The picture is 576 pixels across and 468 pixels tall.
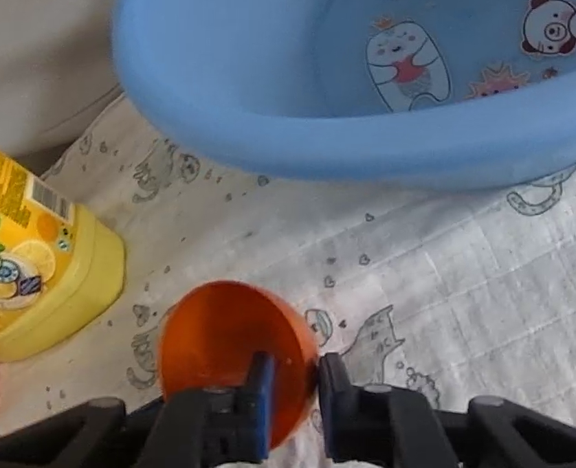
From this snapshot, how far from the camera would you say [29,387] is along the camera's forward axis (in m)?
0.294

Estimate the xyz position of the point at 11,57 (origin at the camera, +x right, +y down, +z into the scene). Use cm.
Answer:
(-20.0, -12.8, 31.4)

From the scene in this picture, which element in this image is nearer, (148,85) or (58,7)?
(148,85)

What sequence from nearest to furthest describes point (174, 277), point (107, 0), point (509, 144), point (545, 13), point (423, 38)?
1. point (509, 144)
2. point (545, 13)
3. point (423, 38)
4. point (174, 277)
5. point (107, 0)

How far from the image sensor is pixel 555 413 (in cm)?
14.2

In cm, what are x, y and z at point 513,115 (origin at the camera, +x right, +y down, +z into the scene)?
(4.6, -2.5, 9.6)

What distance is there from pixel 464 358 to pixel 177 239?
0.557 feet

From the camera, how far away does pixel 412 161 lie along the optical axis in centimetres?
10.7

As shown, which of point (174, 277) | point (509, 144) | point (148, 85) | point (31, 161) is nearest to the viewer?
point (509, 144)

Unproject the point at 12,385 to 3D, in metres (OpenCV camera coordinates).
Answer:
(-0.193, 0.105, 0.309)

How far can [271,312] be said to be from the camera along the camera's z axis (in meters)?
0.156

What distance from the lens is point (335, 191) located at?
0.228 metres

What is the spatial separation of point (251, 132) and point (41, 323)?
217 mm

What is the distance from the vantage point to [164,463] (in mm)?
67

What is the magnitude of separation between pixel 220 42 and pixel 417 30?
0.099m

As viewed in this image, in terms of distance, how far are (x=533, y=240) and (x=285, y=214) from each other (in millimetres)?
112

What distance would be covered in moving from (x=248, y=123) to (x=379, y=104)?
12.1 centimetres

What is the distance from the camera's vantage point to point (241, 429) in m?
0.098

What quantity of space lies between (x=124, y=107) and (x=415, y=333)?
236 mm

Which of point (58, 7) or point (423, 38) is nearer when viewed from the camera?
point (423, 38)

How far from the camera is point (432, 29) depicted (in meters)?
0.235

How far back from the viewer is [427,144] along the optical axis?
0.105 metres

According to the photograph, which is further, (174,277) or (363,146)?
(174,277)
